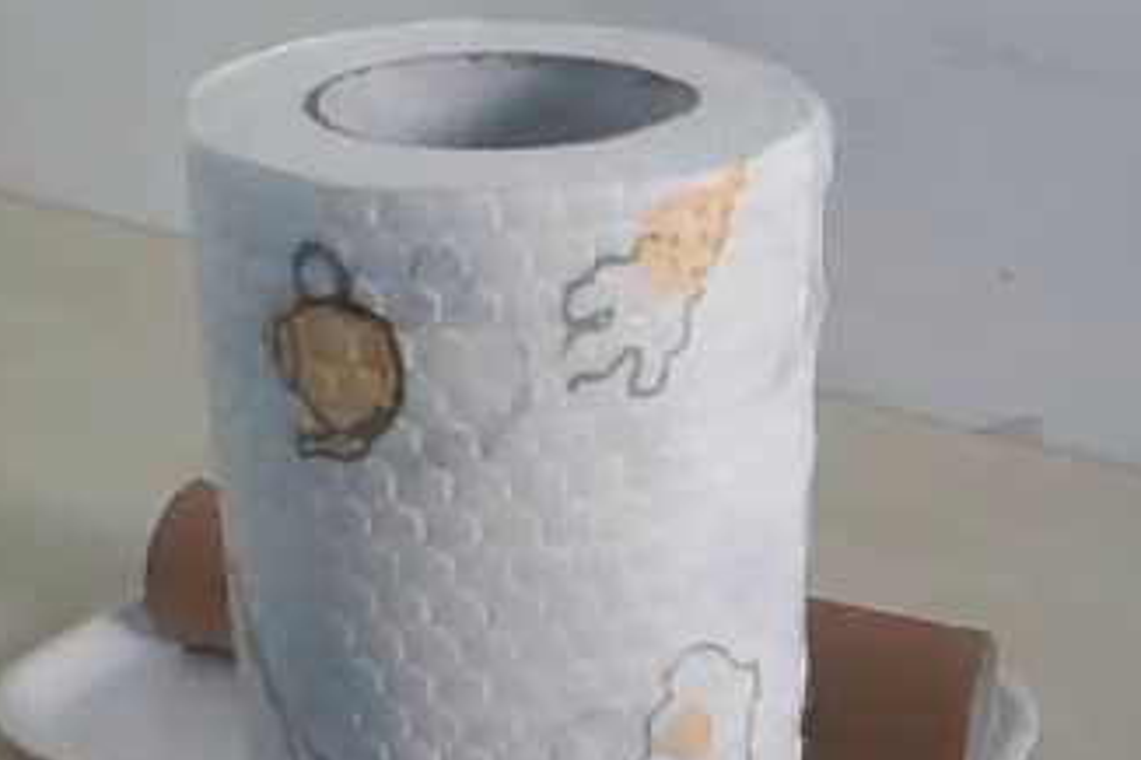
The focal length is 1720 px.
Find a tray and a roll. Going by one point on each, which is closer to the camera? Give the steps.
Tray: pixel (113, 709), depth ≈ 50.6 cm
Roll: pixel (512, 288), depth ≈ 18.5 cm
Comparison: 18.5 < 50.6
Closer to the camera: roll
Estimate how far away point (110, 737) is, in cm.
49.3
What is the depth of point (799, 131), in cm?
20.2
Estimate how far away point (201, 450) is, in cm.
67.2
